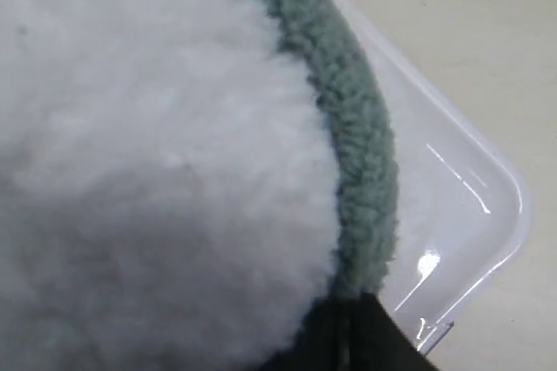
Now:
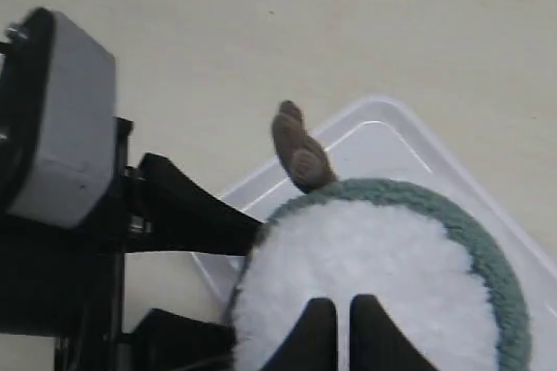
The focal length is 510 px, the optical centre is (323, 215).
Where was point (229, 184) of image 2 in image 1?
out of view
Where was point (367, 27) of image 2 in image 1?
out of view
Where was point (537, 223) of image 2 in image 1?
[409, 31]
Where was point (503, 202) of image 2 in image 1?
[364, 6]
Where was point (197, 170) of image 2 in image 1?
out of view
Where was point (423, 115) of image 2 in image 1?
out of view
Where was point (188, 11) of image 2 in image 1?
out of view
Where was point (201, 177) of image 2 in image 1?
out of view
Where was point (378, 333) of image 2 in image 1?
on the gripper
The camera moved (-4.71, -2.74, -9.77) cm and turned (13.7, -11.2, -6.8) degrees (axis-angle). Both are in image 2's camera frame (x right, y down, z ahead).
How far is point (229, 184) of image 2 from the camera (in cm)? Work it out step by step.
Same point in image 1: out of view, so can't triangulate
Estimated depth ≈ 39.5 cm
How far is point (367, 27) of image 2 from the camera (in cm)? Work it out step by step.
Same point in image 1: out of view, so can't triangulate
Estimated depth ≈ 43.7 cm
